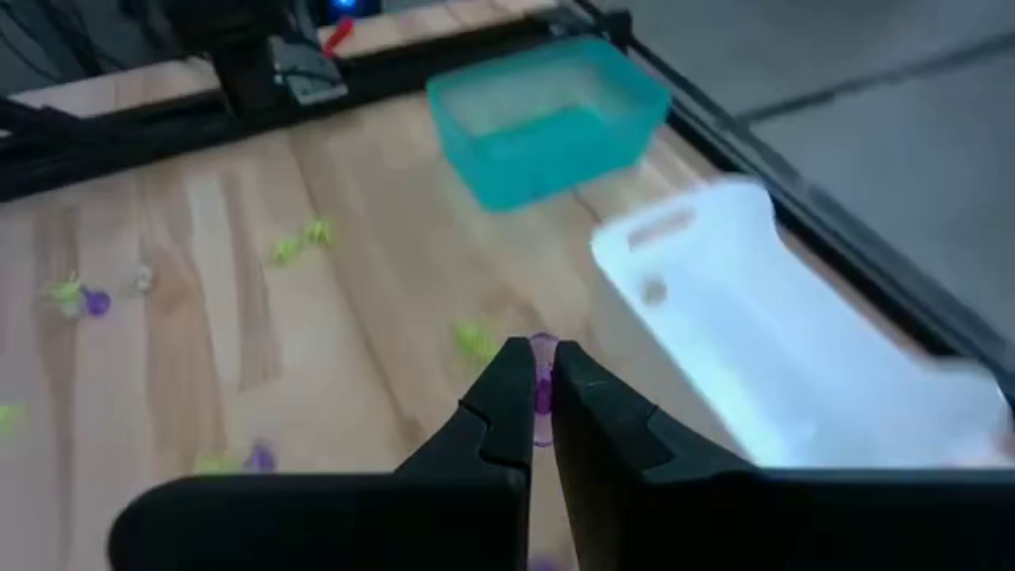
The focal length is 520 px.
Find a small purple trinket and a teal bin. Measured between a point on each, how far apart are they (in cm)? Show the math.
Small purple trinket: pixel (97, 298), depth ≈ 38.4 cm
Teal bin: pixel (547, 113), depth ≈ 53.0 cm
Offset in the image plane ≈ 39.7 cm
Depth offset = 53.0 - 38.4 = 14.6 cm
Total distance = √(offset in the image plane² + depth offset²) = √(39.7² + 14.6²) = 42.3 cm
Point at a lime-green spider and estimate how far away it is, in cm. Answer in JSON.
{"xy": [319, 229], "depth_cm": 42.6}
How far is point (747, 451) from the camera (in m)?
0.232
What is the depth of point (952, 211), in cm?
163.9
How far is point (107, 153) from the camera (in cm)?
46.1
